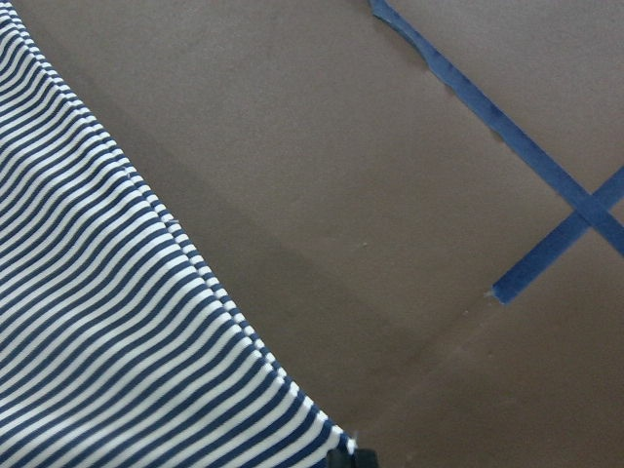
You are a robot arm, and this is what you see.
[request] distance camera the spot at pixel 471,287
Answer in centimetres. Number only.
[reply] 20.1
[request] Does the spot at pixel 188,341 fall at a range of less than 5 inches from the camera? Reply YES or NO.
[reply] NO
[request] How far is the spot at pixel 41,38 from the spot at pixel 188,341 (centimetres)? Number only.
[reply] 19.2
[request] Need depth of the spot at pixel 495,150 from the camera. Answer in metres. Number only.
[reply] 0.213
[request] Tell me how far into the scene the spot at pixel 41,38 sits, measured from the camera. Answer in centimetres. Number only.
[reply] 24.3
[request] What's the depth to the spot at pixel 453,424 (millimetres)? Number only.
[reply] 189
